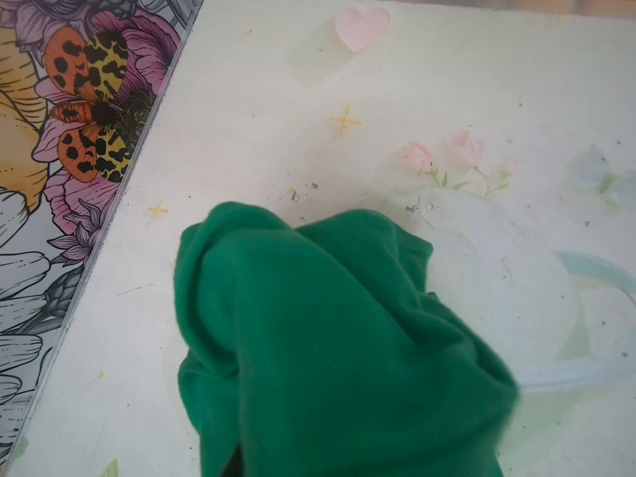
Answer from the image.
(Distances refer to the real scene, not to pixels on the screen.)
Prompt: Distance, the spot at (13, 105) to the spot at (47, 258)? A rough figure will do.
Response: About 142mm

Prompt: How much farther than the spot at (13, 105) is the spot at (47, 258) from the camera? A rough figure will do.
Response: About 60mm

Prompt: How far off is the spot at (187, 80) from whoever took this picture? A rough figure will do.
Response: About 276mm

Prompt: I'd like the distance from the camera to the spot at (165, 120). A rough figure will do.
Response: About 270mm

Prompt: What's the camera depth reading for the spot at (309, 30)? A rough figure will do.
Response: About 265mm

